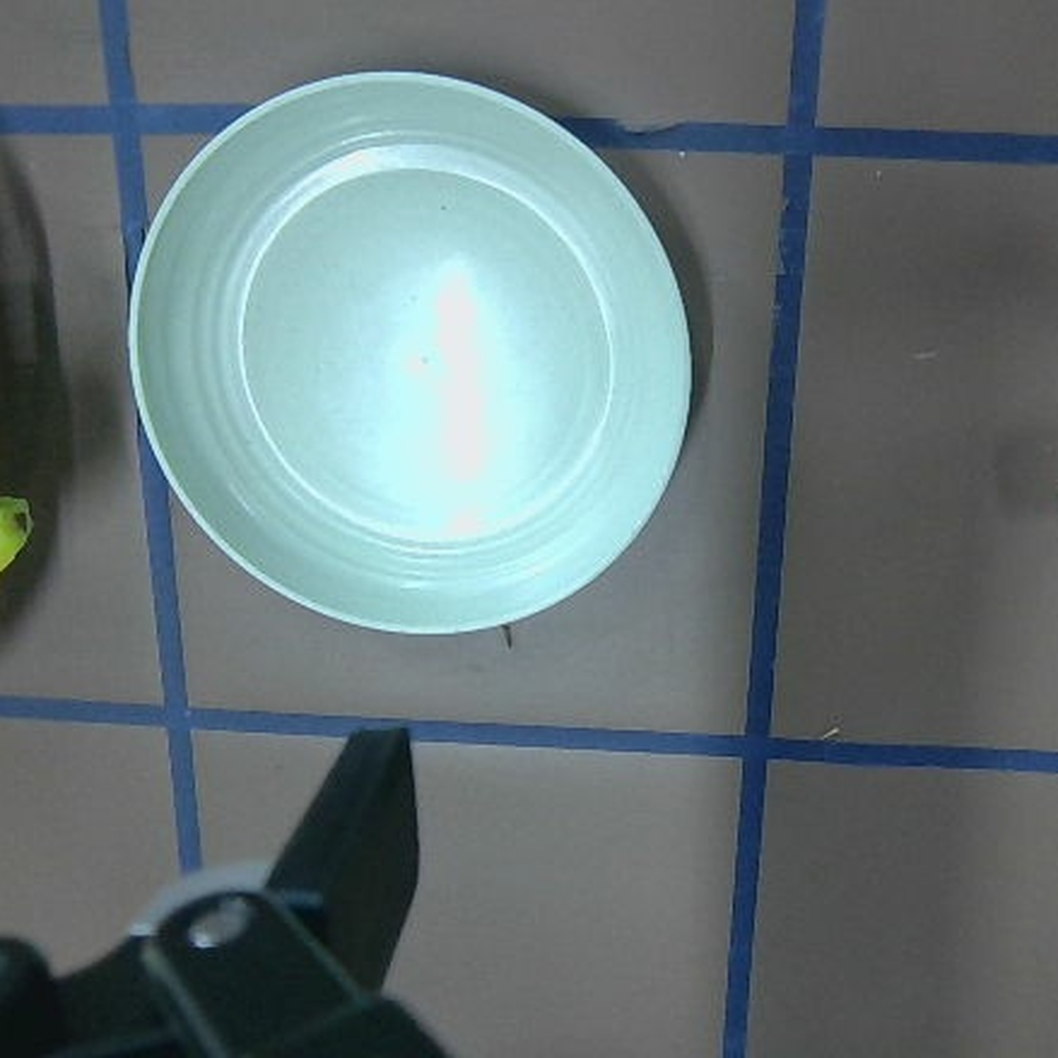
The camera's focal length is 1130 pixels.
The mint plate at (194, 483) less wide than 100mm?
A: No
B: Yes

A: No

